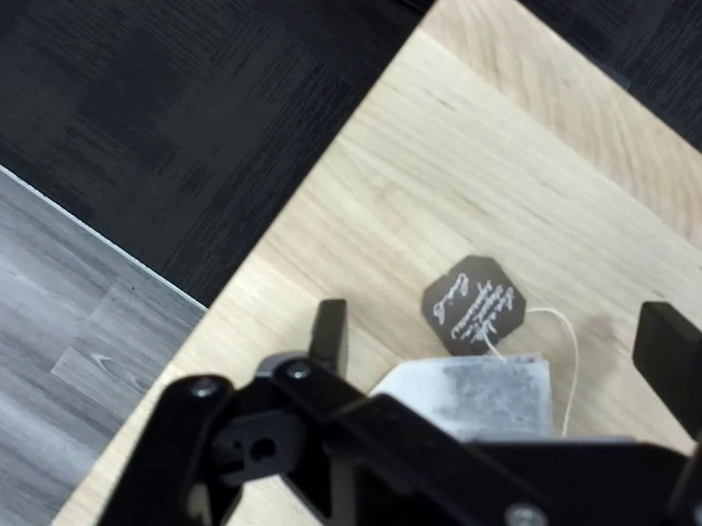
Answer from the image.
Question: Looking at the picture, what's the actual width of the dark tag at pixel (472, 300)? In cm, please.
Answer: 2.8 cm

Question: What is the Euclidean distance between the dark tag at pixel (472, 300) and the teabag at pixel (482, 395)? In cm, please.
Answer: 2.9 cm

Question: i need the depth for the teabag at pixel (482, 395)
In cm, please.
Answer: 16.2 cm

